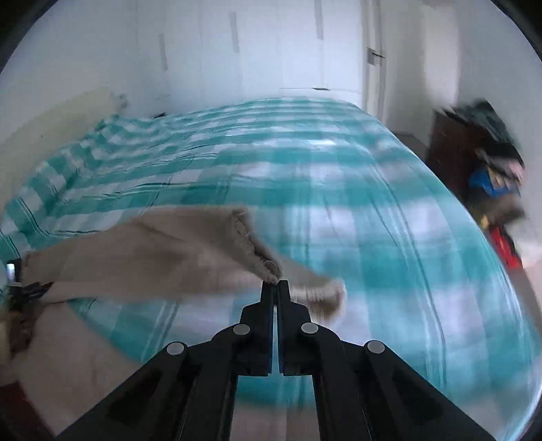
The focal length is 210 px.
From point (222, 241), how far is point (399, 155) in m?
0.501

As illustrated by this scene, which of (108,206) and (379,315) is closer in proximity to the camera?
(379,315)

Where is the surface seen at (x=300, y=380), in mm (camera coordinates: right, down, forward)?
(30, 162, 170)

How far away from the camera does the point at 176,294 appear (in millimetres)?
265

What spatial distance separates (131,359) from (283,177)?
1.448ft

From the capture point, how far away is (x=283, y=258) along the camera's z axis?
0.982 ft

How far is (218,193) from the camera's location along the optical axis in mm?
440

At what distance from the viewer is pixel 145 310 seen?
24.5 centimetres

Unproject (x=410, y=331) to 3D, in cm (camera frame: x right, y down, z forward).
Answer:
(16.6, 12.9, 18.5)

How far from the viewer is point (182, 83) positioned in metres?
1.760

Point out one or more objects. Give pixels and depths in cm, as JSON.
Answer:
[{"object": "pants", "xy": [139, 257], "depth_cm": 32.1}, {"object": "bed", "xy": [374, 202], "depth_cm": 36.3}]

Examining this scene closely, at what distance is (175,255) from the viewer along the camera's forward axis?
0.316 metres

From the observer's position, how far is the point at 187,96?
1862 millimetres

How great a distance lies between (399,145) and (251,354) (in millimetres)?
697

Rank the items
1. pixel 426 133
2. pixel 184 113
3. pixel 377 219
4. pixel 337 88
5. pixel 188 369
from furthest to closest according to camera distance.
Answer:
pixel 426 133
pixel 337 88
pixel 184 113
pixel 377 219
pixel 188 369

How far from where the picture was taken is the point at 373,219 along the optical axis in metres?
0.330

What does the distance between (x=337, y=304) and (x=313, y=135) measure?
0.571m

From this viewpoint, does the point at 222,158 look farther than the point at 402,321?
Yes
